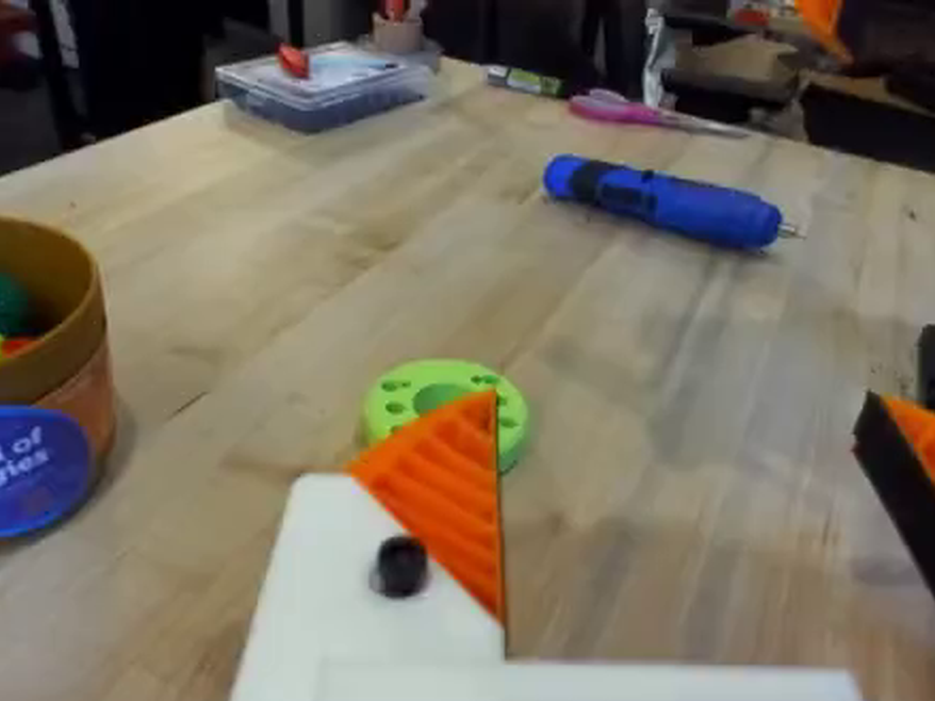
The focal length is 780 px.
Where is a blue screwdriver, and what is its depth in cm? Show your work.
Location: (663, 203)
Edges: (543, 172), (781, 231)
Apparent span = sqrt((781 - 543)^2 + (231 - 172)^2) = 245 px
True span ≈ 20.7 cm
Depth = focal length * true span / apparent span = 780 * 20.7 / 245 = 65.9 cm
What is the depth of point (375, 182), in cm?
68.8
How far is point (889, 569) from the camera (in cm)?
38.3
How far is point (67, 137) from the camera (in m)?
2.56
